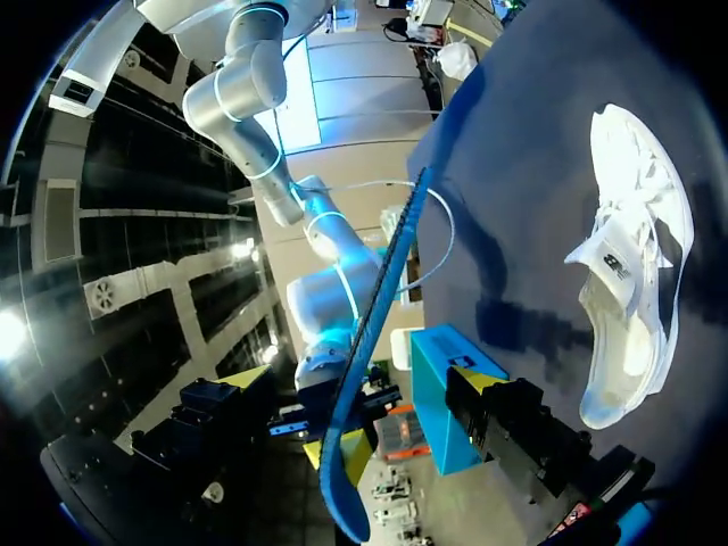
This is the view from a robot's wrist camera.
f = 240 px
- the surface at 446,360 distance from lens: 53.5 cm
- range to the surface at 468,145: 44.8 cm
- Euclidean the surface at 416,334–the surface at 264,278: 725.9 cm
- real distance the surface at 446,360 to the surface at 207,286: 657.1 cm
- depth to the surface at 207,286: 548.5 cm
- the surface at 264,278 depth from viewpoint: 720.9 cm
